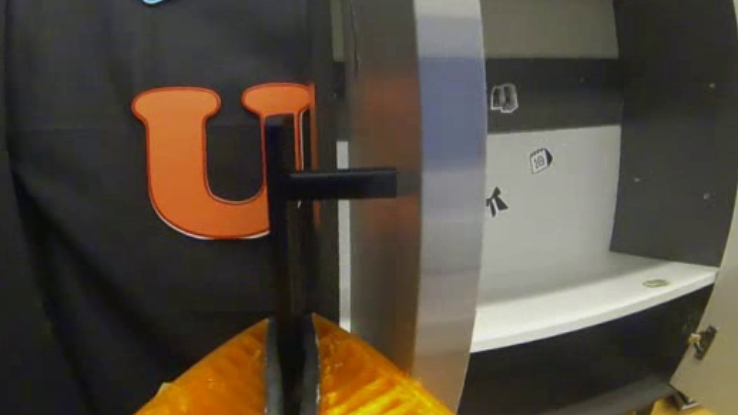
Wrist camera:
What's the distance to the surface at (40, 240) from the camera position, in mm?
677 mm
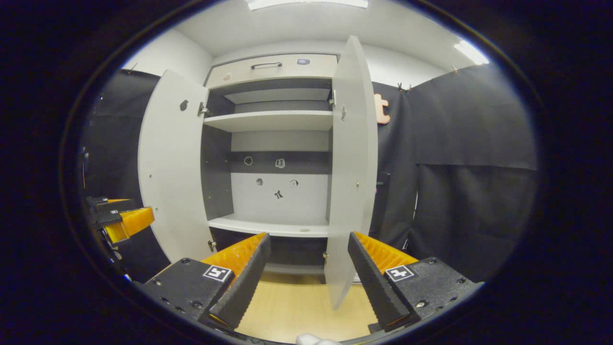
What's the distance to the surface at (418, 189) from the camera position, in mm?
669 mm
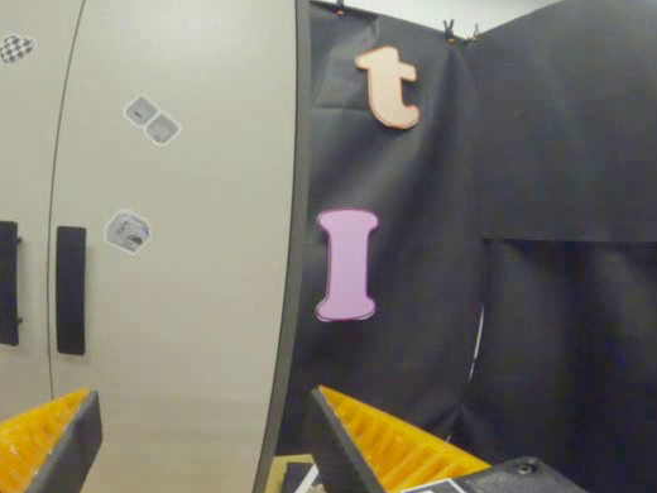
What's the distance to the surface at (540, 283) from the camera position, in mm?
1070 mm
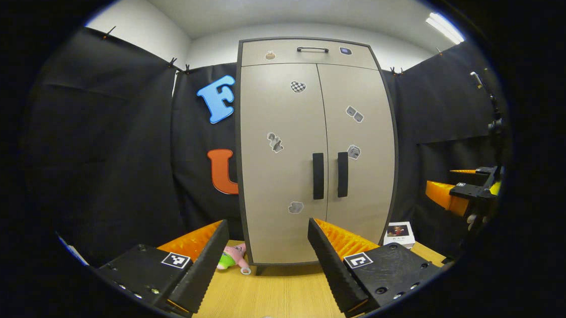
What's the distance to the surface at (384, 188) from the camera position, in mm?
449 mm
